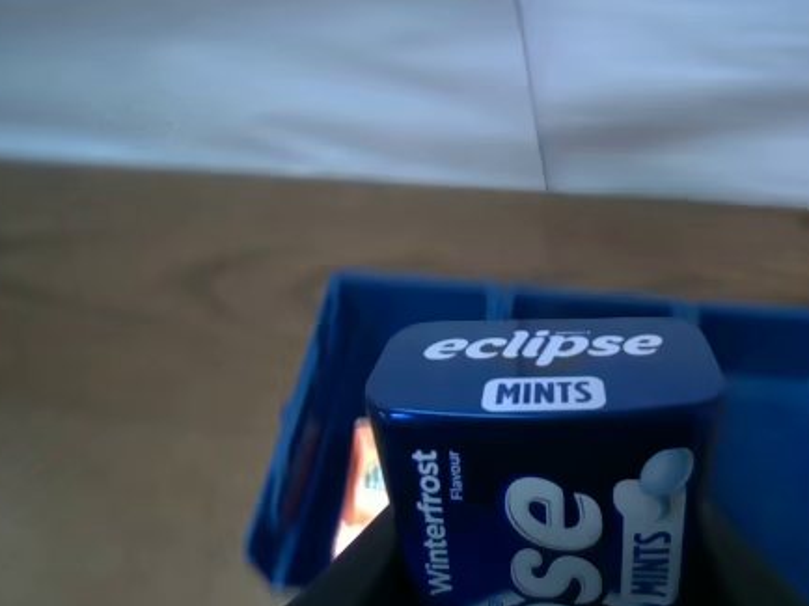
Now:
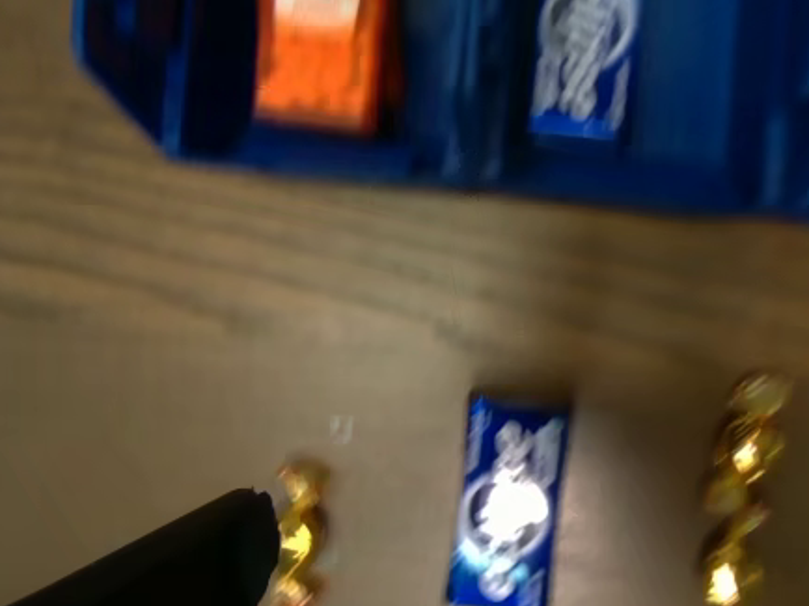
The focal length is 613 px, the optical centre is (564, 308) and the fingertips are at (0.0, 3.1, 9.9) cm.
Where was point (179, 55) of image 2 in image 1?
[294, 530]
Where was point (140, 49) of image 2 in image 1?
[275, 533]
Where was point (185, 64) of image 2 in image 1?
[296, 533]
